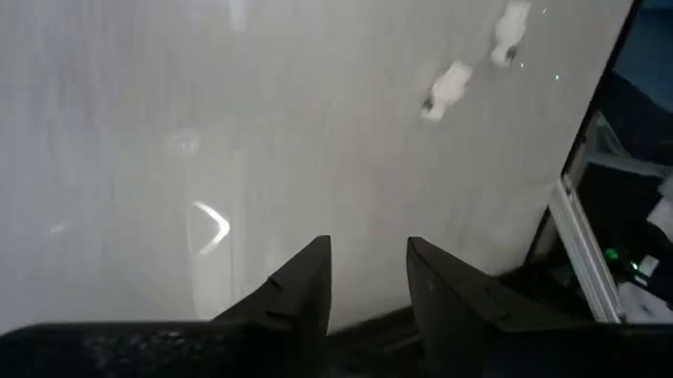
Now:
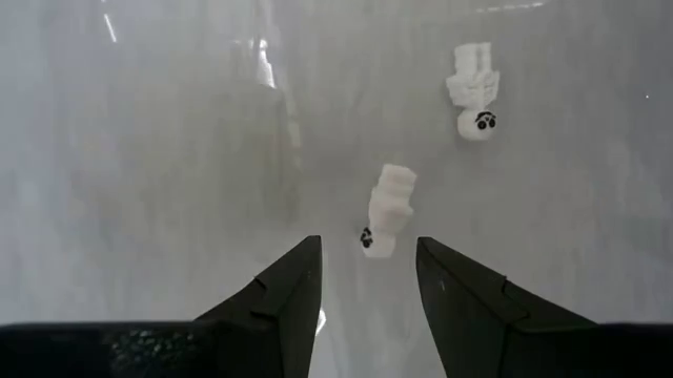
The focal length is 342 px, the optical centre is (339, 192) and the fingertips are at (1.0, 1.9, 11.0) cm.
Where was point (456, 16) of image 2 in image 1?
out of view
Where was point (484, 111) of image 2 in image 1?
[511, 47]
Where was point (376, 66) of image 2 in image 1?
out of view
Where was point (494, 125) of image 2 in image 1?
[515, 55]
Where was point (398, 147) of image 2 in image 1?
[456, 54]
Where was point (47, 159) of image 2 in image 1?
out of view
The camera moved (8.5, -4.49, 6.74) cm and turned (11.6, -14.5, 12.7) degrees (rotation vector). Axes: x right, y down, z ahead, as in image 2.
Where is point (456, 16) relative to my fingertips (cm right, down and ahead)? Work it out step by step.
Match in image 1: out of view, so can't triangulate
Estimated depth: about 12.5 cm
Right of the camera = (x - centre x) * depth / focal length = (456 - 339) * 12.5 / 342 = 4.3 cm
Down from the camera = (y - centre y) * depth / focal length = (16 - 192) * 12.5 / 342 = -6.4 cm
Offset = (right, down, depth) - fingertips = (4.3, -6.4, 12.5) - (1.0, 1.9, 11.0) = (3.3, -8.3, 1.5) cm
If I closed now, would that point be between the fingertips? no
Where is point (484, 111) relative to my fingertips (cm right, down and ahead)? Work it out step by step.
Match in image 1: (511, 47)
Lens distortion: small
Without the rotation = (511, 47) rotated by (-11.6, 14.5, -12.7) degrees = (583, 61)
Parallax in x = 583 - 484 = 99 px
Pixels from centre = 583 - 339 = 244 px
Depth = (focal length * move right - pixels from centre * move ahead) / parallax = (342 * 8.5 - 244 * 6.74) / 99 = (2907 - 1644.56) / 99 = 1262.44 / 99 = 12.8 cm
Right of the camera = (x - centre x) * depth / focal length = (484 - 339) * 12.8 / 342 = 5.4 cm
Down from the camera = (y - centre y) * depth / focal length = (111 - 192) * 12.8 / 342 = -3.0 cm
Offset = (right, down, depth) - fingertips = (5.4, -3.0, 12.8) - (1.0, 1.9, 11.0) = (4.4, -4.9, 1.8) cm
If I closed now, would that point be between the fingertips? no
